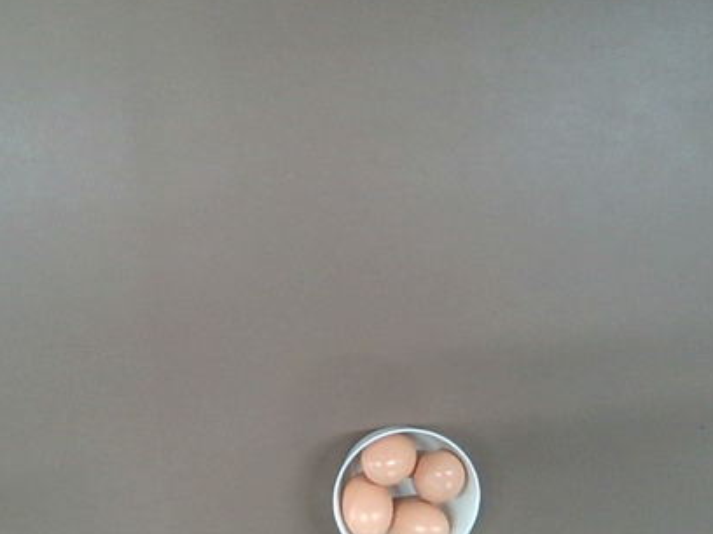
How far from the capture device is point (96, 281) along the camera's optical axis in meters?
0.540

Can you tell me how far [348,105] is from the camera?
0.559 meters

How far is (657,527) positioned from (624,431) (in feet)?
0.320

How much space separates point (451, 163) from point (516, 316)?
0.463ft

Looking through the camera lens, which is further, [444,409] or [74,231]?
[444,409]

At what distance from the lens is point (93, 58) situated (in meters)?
0.529

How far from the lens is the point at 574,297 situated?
1.959 ft

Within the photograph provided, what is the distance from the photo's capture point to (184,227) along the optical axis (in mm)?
547

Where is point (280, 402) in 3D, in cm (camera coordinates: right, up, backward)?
(-6.5, -11.6, -56.8)

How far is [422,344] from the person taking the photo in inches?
22.90

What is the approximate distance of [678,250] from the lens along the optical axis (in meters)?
0.607

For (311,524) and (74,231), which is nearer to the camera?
(74,231)

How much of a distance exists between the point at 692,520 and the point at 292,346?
39.6 cm

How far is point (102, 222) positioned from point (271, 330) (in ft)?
0.543

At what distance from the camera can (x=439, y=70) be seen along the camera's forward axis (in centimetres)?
56.8

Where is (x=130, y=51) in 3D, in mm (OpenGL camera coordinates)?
(-180, 172, -532)

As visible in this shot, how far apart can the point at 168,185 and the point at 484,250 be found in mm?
267

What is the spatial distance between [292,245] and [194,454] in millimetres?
198

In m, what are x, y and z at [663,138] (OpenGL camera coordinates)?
(0.252, 0.105, -0.598)

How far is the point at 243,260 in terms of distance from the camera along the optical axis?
21.89 inches
